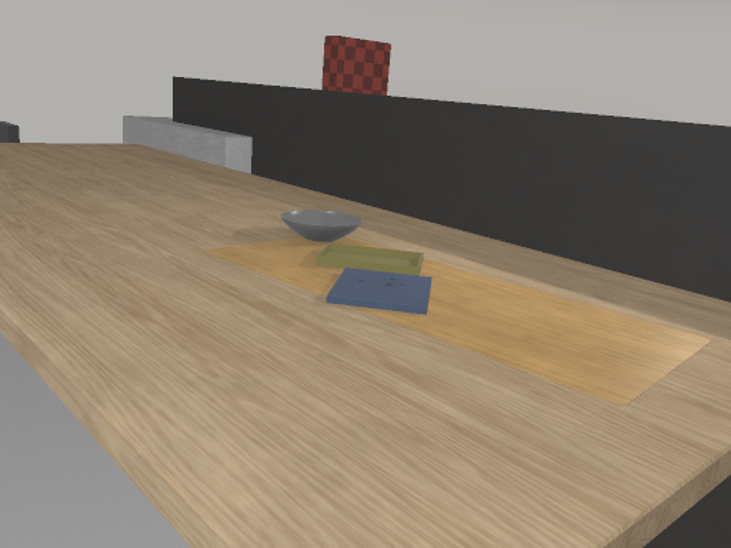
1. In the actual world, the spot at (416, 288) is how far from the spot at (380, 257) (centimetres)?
16.2
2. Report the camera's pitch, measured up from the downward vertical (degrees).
75
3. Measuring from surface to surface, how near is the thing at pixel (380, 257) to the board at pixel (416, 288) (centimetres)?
2.2
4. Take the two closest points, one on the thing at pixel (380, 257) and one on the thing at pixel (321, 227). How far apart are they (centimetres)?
2.4
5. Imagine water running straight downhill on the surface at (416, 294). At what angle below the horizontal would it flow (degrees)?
0
